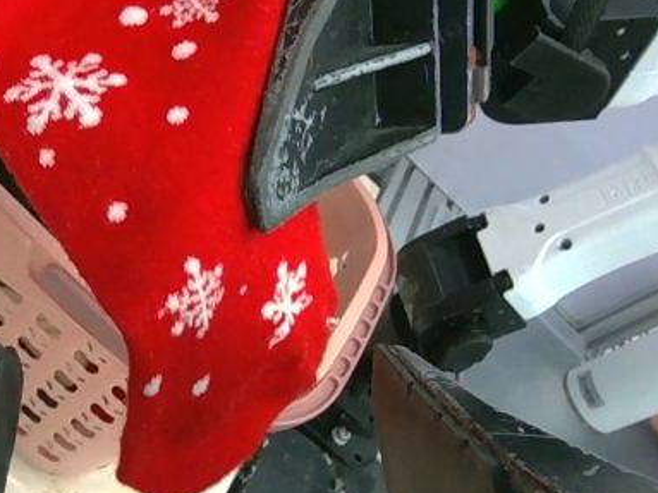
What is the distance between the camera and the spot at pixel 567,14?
Close to 300 mm.
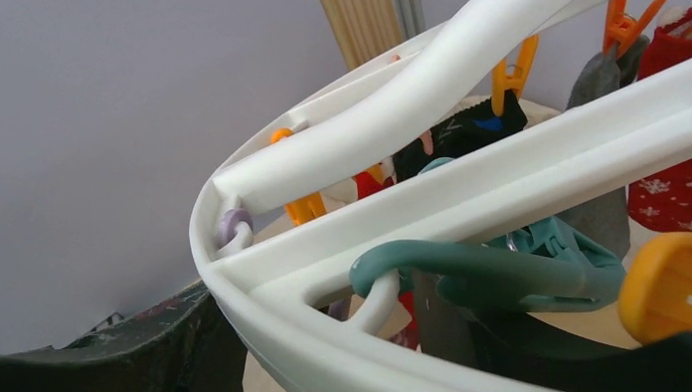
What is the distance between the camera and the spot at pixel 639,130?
Close to 87 mm.
